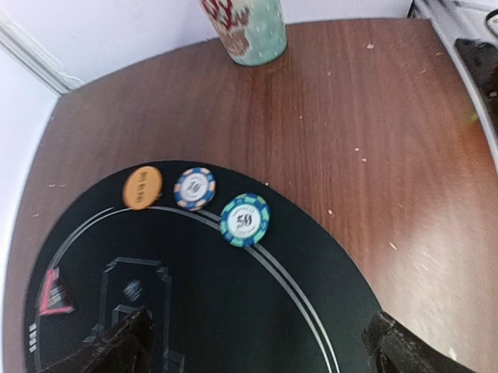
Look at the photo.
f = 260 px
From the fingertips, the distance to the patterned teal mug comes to 10.4 inches.
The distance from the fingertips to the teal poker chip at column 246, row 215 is 4.9 inches.
